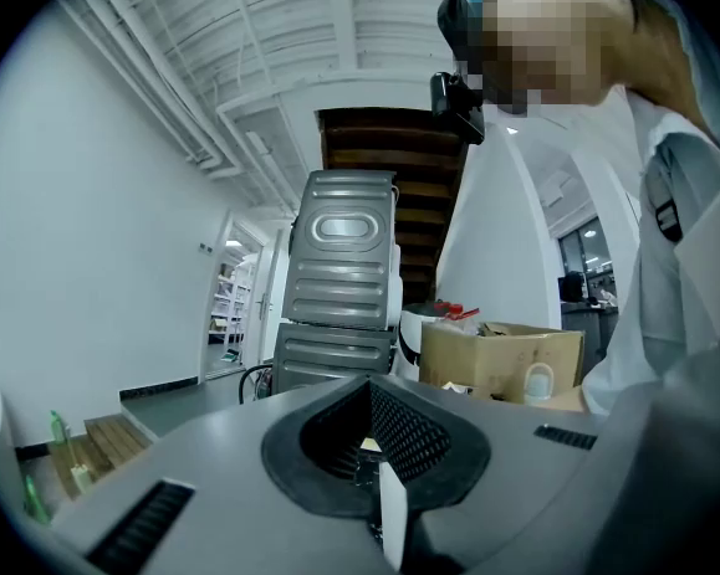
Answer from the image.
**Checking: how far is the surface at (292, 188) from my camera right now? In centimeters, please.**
208.2 centimeters

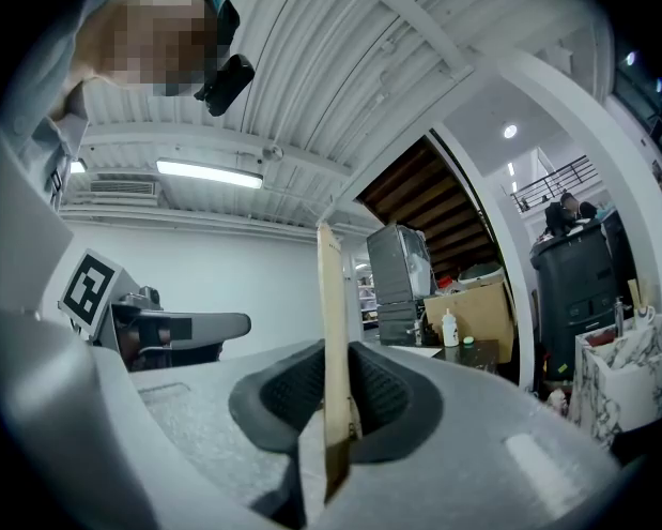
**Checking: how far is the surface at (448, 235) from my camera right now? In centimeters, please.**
229.4 centimeters

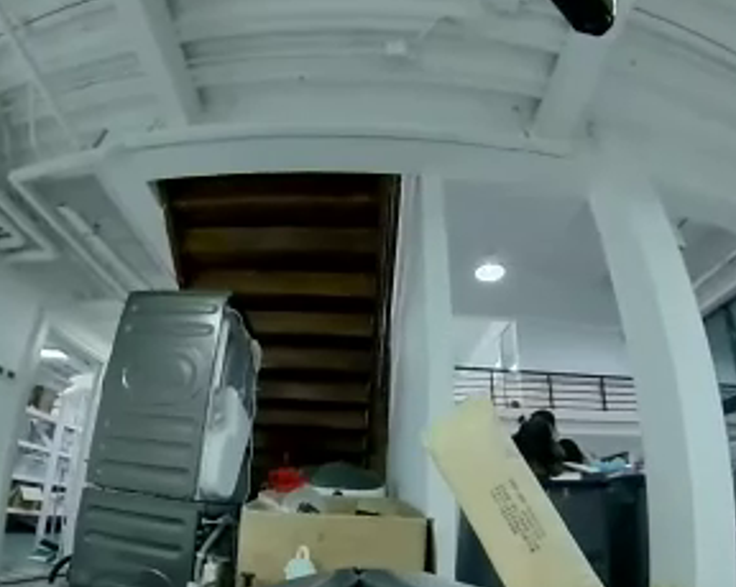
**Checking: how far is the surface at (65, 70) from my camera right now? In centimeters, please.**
153.9 centimeters

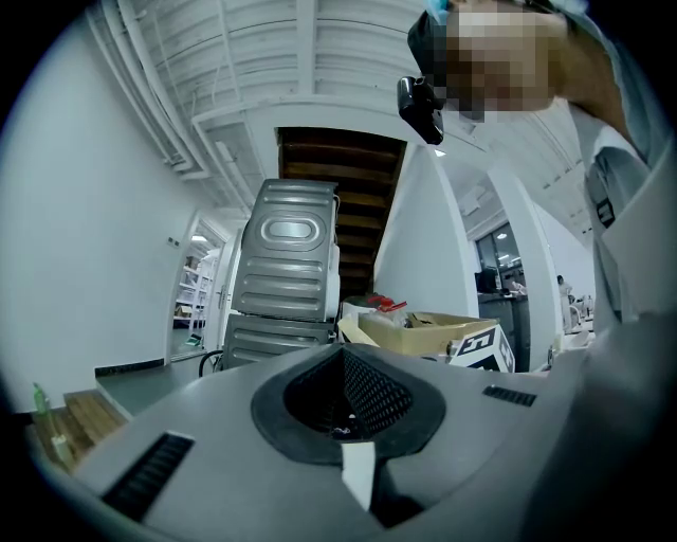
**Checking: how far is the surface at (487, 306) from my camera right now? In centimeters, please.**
92.9 centimeters

